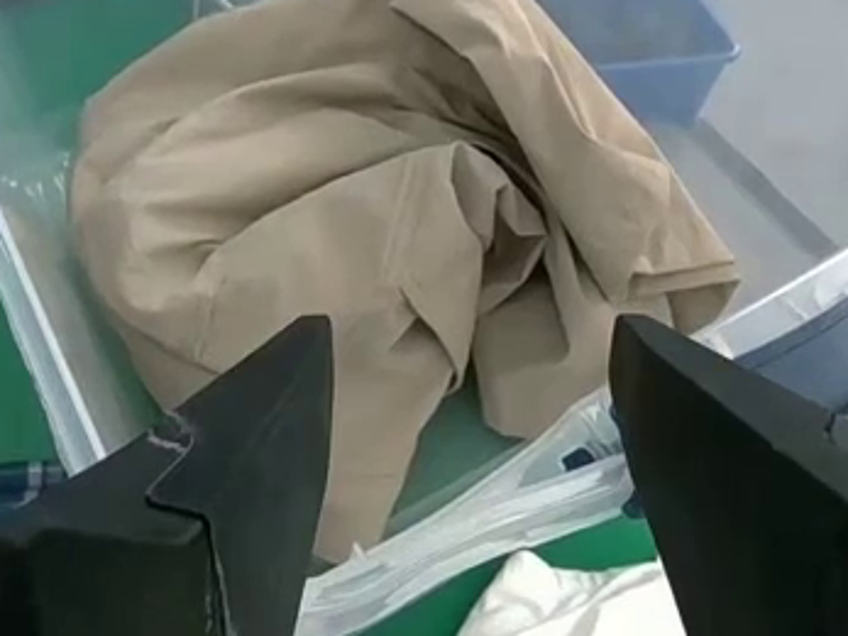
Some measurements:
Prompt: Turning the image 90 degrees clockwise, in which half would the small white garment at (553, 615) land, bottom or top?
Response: bottom

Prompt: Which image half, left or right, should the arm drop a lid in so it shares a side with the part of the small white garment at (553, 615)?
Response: right

